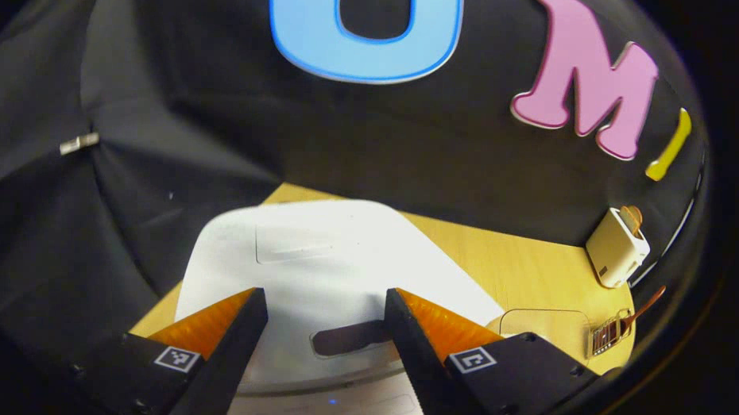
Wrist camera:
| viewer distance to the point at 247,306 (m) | 0.124 |
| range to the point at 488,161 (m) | 0.446 |
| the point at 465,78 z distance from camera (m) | 0.329 |
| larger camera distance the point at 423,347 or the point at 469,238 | point at 469,238 |
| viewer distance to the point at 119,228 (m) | 0.430 |
